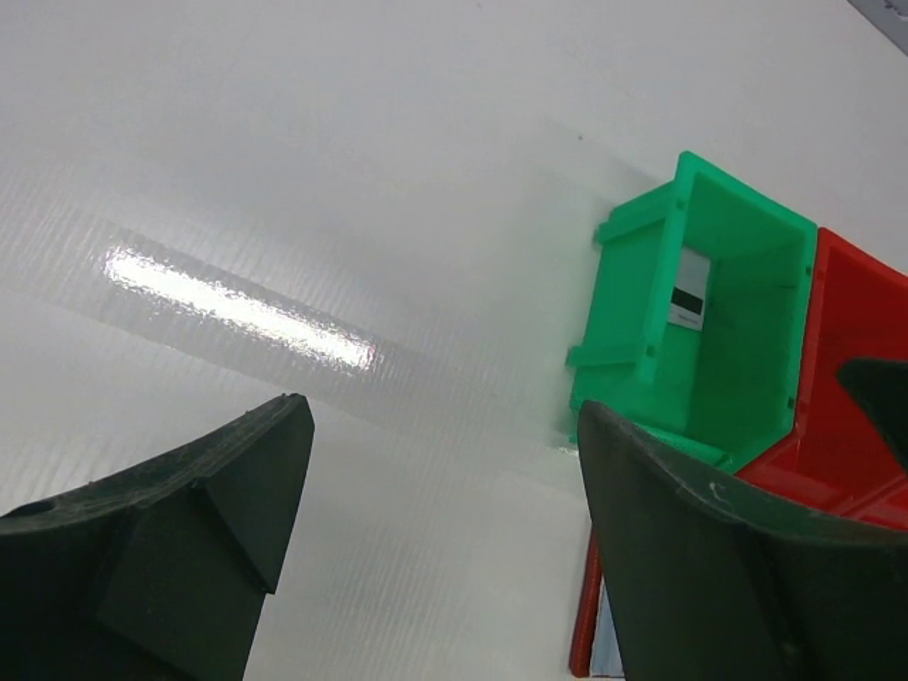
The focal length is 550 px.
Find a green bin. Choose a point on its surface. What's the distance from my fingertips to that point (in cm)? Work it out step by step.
Where the fingertips would meet: at (438, 409), depth: about 15.0 cm
Green bin: at (688, 351), depth: about 41.0 cm
Forward = object depth - fingertip depth = 41.0 - 15.0 = 26.0 cm
Right of the fingertips: about 18.3 cm
Down from the fingertips: about -1.6 cm
Distance = sqrt(forward^2 + right^2 + down^2) = sqrt(26.0^2 + 18.3^2 + (-1.6)^2) = 31.8 cm
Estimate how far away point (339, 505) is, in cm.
31.5
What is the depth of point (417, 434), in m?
0.334
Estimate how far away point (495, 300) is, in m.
0.356
